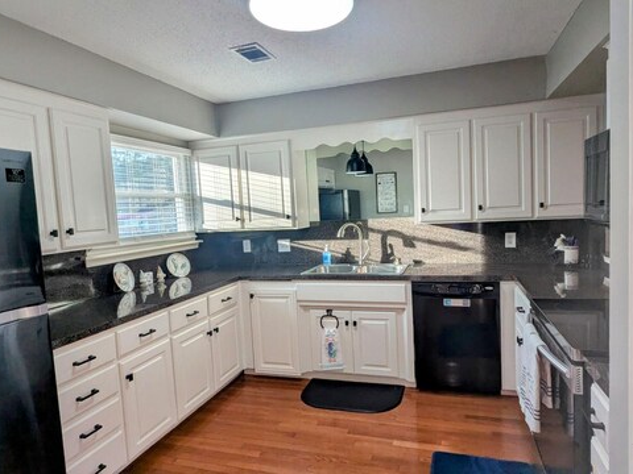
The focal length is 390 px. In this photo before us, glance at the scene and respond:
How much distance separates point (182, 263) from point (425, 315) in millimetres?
2092

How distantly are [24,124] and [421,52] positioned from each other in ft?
7.56

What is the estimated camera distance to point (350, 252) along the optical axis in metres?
3.58

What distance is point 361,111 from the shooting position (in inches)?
124

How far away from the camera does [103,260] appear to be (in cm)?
281

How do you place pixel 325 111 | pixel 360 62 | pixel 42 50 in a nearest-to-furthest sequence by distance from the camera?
pixel 42 50 → pixel 360 62 → pixel 325 111

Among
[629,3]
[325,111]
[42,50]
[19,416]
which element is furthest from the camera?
[325,111]

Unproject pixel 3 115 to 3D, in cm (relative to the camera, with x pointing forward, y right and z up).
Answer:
(192, -149, 58)

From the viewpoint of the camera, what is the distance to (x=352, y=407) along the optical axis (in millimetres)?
2727

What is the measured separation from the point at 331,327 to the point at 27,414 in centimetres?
195

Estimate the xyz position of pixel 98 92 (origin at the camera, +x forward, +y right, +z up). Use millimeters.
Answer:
(2434, -1329, 881)

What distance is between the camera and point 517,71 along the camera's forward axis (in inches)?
108

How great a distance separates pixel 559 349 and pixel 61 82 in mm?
2751

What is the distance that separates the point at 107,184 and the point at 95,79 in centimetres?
63

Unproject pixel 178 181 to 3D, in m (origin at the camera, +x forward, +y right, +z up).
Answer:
(3.61, -1.25, 0.51)

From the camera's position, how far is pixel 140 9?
1.90m

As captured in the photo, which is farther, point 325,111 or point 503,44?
point 325,111

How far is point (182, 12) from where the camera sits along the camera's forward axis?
6.33 feet

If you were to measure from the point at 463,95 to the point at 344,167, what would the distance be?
1.14 metres

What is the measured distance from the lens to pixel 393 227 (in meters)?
3.42

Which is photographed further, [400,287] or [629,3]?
[400,287]

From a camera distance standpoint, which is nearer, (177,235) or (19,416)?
(19,416)

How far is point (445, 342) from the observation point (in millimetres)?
2787
